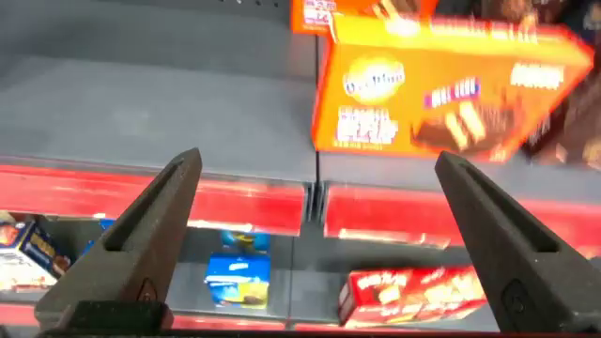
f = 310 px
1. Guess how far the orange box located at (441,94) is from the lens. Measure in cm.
22.4
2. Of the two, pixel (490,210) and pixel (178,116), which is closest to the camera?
pixel (490,210)
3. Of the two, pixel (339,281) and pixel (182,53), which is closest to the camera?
pixel (182,53)
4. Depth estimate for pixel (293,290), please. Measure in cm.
58.5
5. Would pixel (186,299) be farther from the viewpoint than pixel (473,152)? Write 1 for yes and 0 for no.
1
